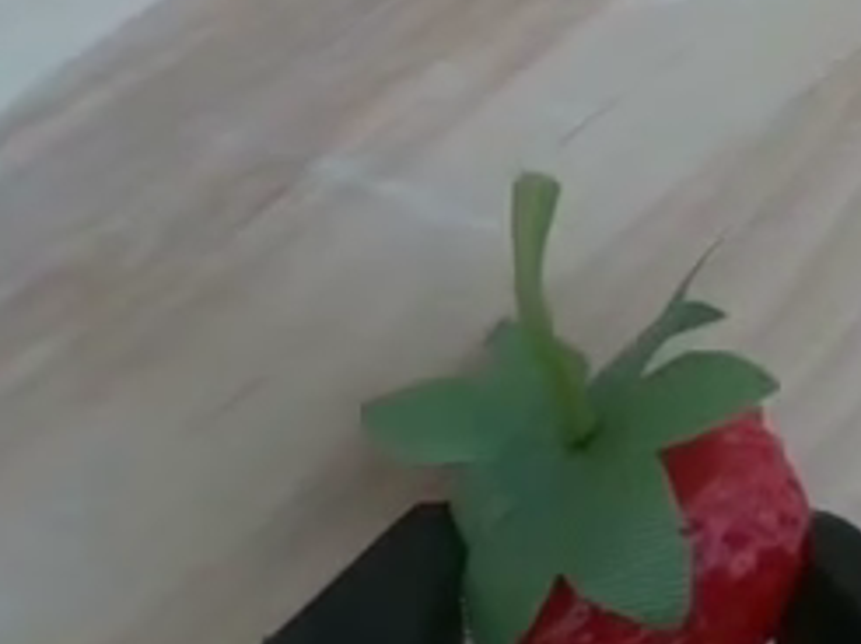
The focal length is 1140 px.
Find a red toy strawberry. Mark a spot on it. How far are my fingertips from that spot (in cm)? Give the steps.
Where the fingertips would meet: pixel (643, 572), depth ≈ 11.0 cm
Red toy strawberry: pixel (624, 488), depth ≈ 9.6 cm
Forward = object depth - fingertip depth = 9.6 - 11.0 = -1.4 cm
Right of the fingertips ≈ -0.3 cm
Down from the fingertips ≈ -0.9 cm
Straight-line distance = √(forward² + right² + down²) = √((-1.4)² + (-0.3)² + (-0.9)²) = 1.7 cm
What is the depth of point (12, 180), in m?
0.105
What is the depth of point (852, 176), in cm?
12.8
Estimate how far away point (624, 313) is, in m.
0.121
